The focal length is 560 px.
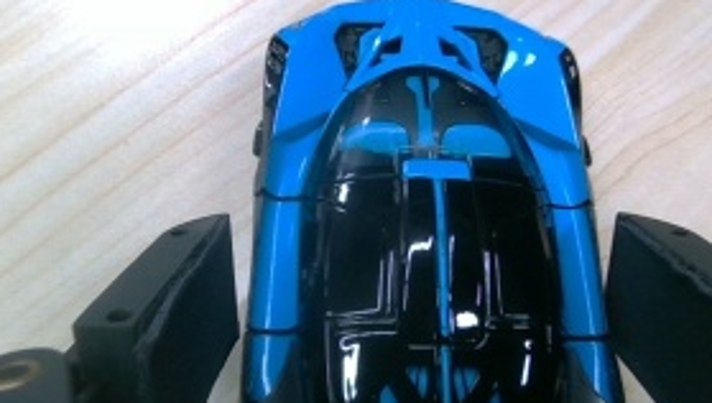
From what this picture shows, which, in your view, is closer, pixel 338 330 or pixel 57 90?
pixel 338 330

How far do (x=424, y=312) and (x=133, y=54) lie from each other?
113 mm

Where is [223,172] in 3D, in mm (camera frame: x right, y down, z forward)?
(-31, -7, 133)

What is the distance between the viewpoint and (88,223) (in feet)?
0.413

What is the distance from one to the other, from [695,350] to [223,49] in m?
0.127

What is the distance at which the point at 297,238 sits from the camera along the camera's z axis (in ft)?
0.287

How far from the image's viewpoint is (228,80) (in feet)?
0.474

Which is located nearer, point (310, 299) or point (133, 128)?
point (310, 299)

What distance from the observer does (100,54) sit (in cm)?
14.7

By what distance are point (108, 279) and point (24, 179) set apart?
0.034m

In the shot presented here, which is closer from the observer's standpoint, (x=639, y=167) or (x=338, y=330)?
(x=338, y=330)

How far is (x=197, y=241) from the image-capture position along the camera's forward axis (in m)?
0.080

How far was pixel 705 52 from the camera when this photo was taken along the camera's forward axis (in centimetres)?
15.3

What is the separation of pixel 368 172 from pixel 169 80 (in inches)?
3.24

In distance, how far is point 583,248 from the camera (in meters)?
0.089

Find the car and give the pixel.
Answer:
(424, 164)

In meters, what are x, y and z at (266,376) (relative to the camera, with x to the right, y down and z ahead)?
(-0.013, 0.025, 0.077)

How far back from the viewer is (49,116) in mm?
138
